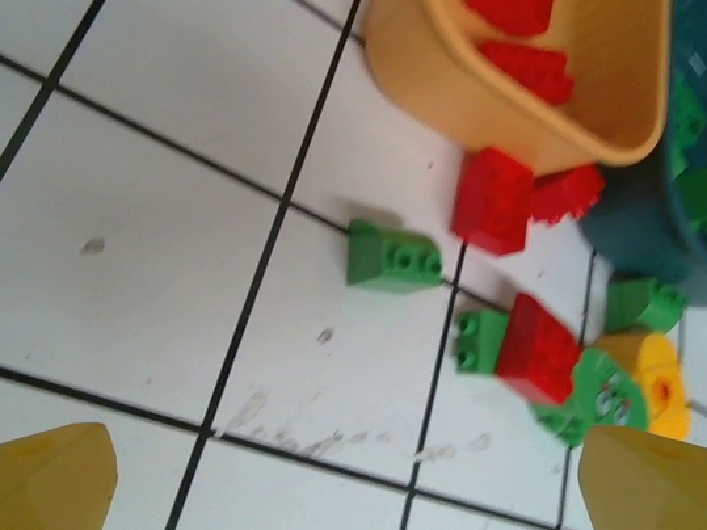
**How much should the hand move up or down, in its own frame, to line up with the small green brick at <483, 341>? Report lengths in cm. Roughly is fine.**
down by 7cm

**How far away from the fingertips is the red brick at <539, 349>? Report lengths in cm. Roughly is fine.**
17cm

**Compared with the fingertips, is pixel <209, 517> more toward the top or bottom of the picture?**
bottom

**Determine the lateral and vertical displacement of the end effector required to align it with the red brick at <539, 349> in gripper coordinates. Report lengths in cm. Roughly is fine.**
right by 9cm, then down by 7cm

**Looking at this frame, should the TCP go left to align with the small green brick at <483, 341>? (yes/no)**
no

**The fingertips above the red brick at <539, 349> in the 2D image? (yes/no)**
no

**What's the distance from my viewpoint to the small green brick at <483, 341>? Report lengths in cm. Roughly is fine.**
25cm

